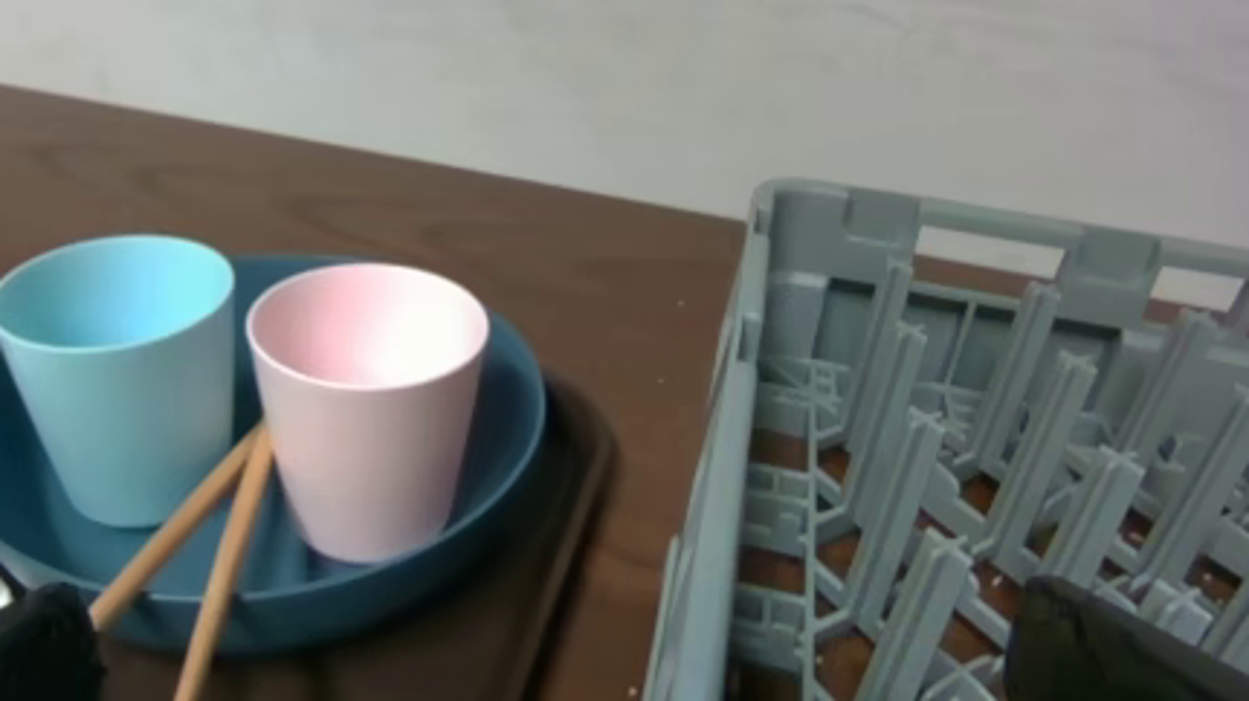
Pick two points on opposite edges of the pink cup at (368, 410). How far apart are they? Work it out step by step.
True span ≈ 6.3 cm
Edge pixels: (272, 429), (474, 391)
Span in the image = √((474 - 272)² + (429 - 391)²) = 206 px
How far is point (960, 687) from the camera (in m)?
0.270
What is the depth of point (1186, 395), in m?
0.372
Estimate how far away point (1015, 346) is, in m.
0.378
